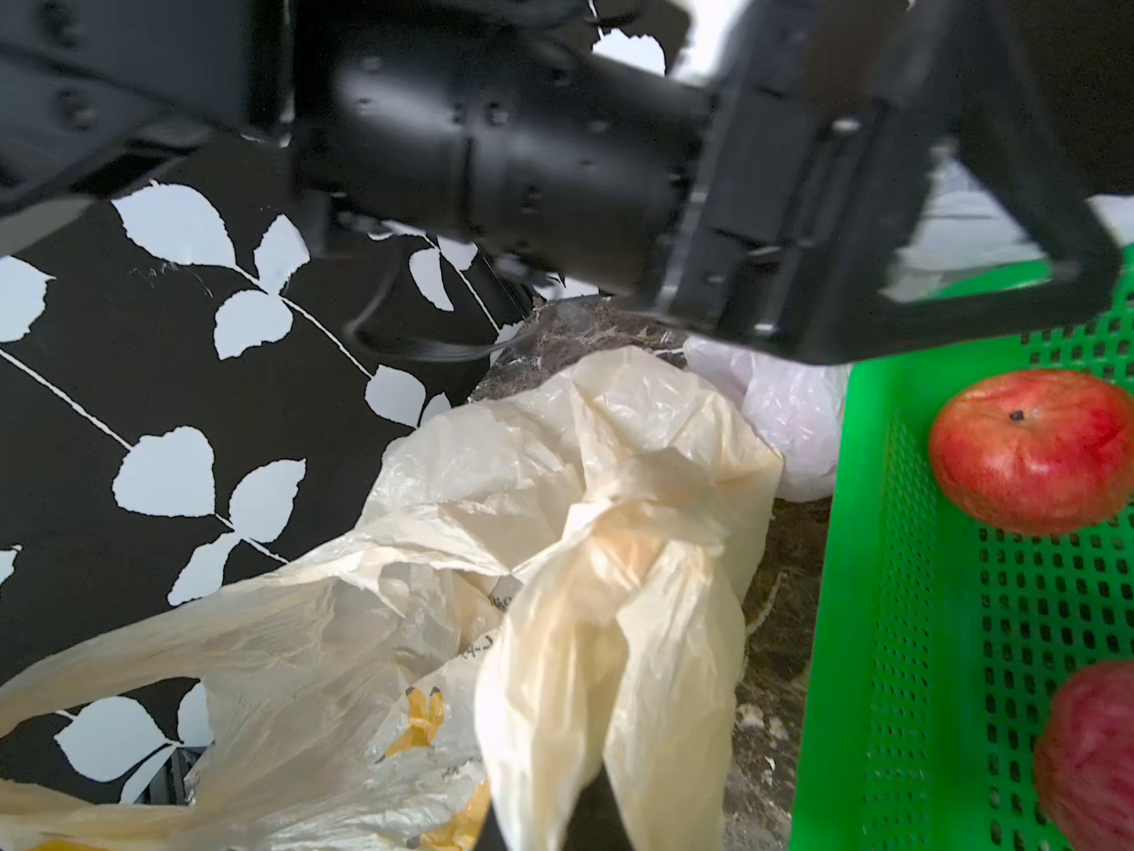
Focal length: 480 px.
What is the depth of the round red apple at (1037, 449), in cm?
20.8
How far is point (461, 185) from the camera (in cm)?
12.5
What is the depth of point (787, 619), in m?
0.284
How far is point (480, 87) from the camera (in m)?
0.116
